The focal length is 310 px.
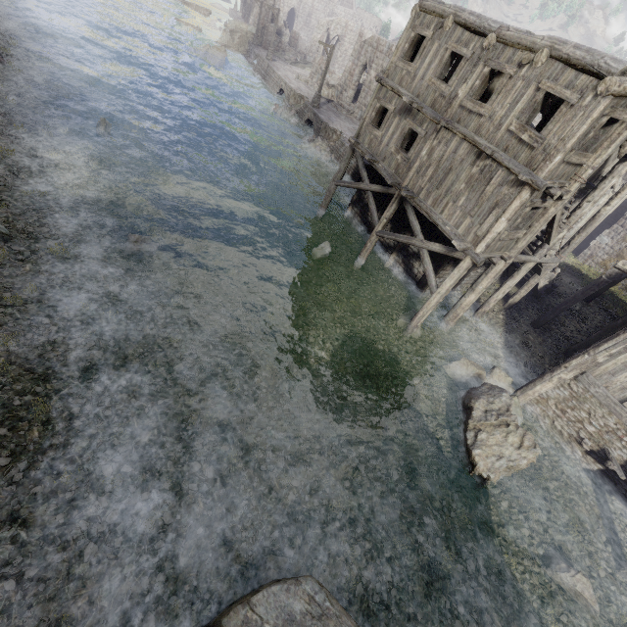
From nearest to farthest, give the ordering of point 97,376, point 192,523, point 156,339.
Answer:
point 192,523
point 97,376
point 156,339

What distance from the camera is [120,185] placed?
14734mm

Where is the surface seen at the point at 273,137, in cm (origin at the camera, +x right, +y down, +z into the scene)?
(-333, -1476, 2631)

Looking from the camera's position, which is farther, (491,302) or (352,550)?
(491,302)

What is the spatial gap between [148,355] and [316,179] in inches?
726

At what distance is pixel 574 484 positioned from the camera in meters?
11.1

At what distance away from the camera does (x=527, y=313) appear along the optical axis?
17297mm

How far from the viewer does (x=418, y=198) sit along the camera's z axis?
13.3 metres

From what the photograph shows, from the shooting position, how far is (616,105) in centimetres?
877

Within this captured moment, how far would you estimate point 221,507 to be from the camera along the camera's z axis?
7.39 meters

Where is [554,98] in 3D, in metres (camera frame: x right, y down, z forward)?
(12.35, -11.00, 16.03)

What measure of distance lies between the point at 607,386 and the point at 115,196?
2085 centimetres

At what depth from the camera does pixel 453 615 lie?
7.47m

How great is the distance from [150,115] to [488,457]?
89.5 feet

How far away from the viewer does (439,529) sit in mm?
8773

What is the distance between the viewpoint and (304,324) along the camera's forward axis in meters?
12.7

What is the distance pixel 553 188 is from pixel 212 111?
26.0 metres

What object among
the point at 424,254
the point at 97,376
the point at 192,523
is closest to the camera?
the point at 192,523

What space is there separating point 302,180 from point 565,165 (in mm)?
15922

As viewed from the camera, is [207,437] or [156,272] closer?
[207,437]

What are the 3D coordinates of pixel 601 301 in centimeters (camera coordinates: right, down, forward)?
(1711, -73, 1866)

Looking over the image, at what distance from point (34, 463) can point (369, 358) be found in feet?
33.4

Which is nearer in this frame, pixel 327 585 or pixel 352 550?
pixel 327 585
